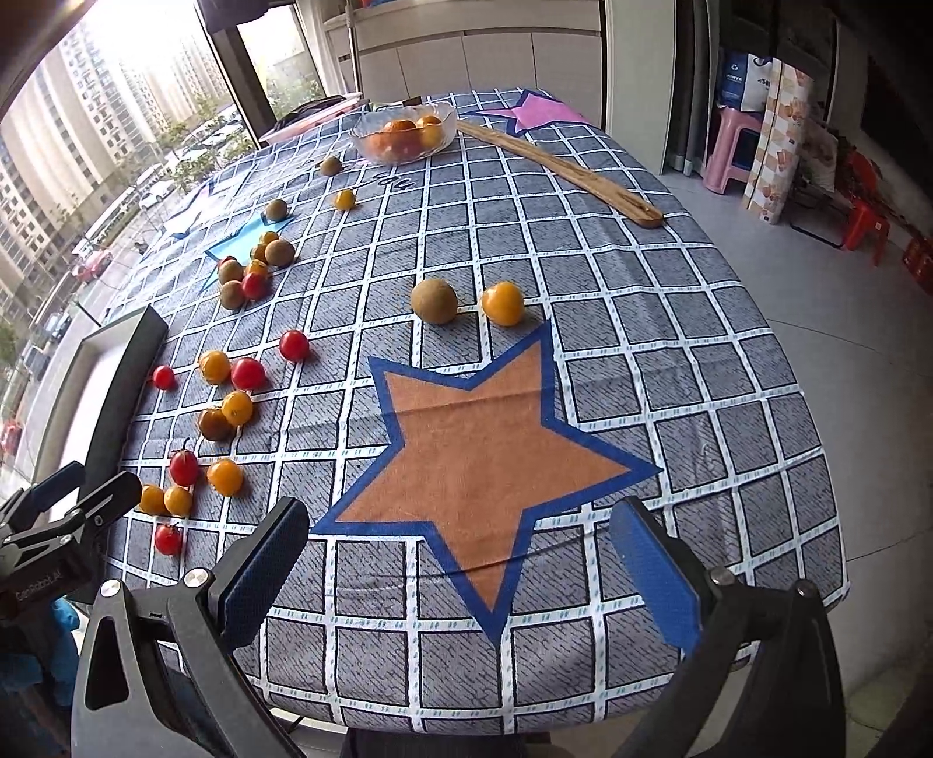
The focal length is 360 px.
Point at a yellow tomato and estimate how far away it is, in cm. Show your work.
Position in the image: (503, 302)
Edge pixels: (499, 282), (505, 328)
Size in the image = sqrt((505 - 499)^2 + (328 - 282)^2) = 46 px
Physical size: about 2.6 cm
Distance from the camera = focal length * physical size / size in the image = 360 * 2.6 / 46 = 20.3 cm
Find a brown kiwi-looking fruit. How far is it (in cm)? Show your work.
Position in the image: (433, 299)
Edge pixels: (431, 278), (436, 325)
Size in the image = sqrt((436 - 431)^2 + (325 - 278)^2) = 47 px
Physical size: about 2.8 cm
Distance from the camera = focal length * physical size / size in the image = 360 * 2.8 / 47 = 21.4 cm
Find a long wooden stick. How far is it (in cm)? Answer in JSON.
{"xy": [560, 168], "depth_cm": 27.8}
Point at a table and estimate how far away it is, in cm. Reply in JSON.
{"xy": [729, 302], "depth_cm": 18.3}
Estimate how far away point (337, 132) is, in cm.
46.1
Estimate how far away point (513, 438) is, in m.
0.170
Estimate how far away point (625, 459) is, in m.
0.155
